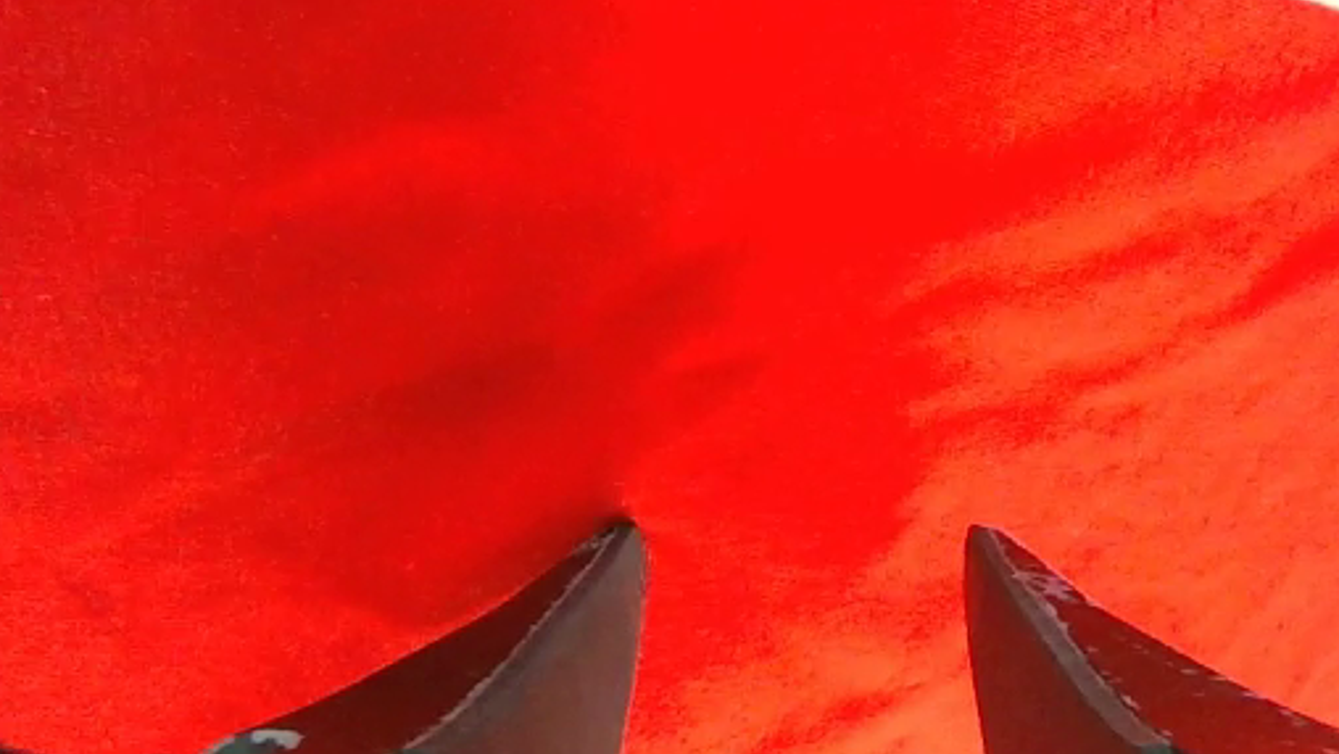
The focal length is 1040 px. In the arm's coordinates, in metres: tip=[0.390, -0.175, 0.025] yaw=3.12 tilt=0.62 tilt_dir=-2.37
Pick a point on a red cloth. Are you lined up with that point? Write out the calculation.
Red cloth: at (478, 167)
Going straight down, the gripper lands at: (769, 513)
Error right in the image ≈ -0.036 m
Error up in the image ≈ 0.056 m
Image right, in the arm's axes = (cos(yaw), sin(yaw)) = (cos(3.12), sin(3.12)) = (-1.000, 0.022)
Image up, in the arm's axes = (-sin(yaw), cos(yaw)) = (-0.022, -1.000)
Move = error right × image right + error up × image up = -0.036 × (-1.000, 0.022) + 0.056 × (-0.022, -1.000) = (0.035, -0.057) m
Target = tip + move = (0.390, -0.175) + (0.035, -0.057) = (0.425, -0.232) m
Length of the move = √(0.035² + (-0.057)²) = 0.067 m
Lined up (within 0.02 m)? 0.067 ≥ 0.02, so no
